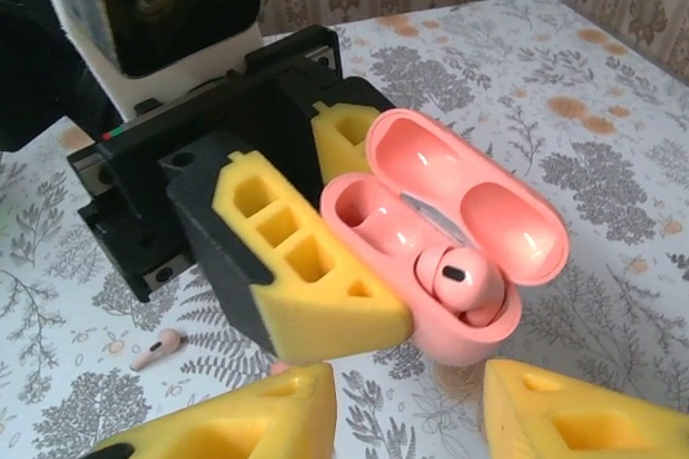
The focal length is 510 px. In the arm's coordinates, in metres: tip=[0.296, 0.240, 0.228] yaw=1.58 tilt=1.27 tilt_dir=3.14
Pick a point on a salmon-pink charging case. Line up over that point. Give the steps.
Salmon-pink charging case: at (419, 159)
Where the gripper would land: below the image
Gap right in the image ≈ 0.004 m
Gap up in the image ≈ 0.062 m
Image right, in the arm's axes = (cos(yaw), sin(yaw)) = (cos(1.58), sin(1.58)) = (-0.009, 1.000)
Image up, in the arm's axes = (-sin(yaw), cos(yaw)) = (-1.000, -0.009)
Move = gap right × image right + gap up × image up = 0.004 × (-0.009, 1.000) + 0.062 × (-1.000, -0.009) = (-0.062, 0.003) m
Target = tip + move = (0.296, 0.240) + (-0.062, 0.003) = (0.234, 0.243) m
Length of the move = √((-0.062)² + 0.003²) = 0.062 m
Lined up to begin with (within 0.02 m)? 0.062 ≥ 0.02, so no
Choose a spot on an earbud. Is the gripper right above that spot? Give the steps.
Earbud: at (468, 283)
Where the gripper would land: below the image
Gap right in the image ≈ 0.014 m
Gap up in the image ≈ 0.026 m
Image right, in the arm's axes = (cos(yaw), sin(yaw)) = (cos(1.58), sin(1.58)) = (-0.009, 1.000)
Image up, in the arm's axes = (-sin(yaw), cos(yaw)) = (-1.000, -0.009)
Move = gap right × image right + gap up × image up = 0.014 × (-0.009, 1.000) + 0.026 × (-1.000, -0.009) = (-0.026, 0.014) m
Target = tip + move = (0.296, 0.240) + (-0.026, 0.014) = (0.270, 0.254) m
Length of the move = √((-0.026)² + 0.014²) = 0.030 m
Lined up (within 0.02 m)? 0.030 ≥ 0.02, so no
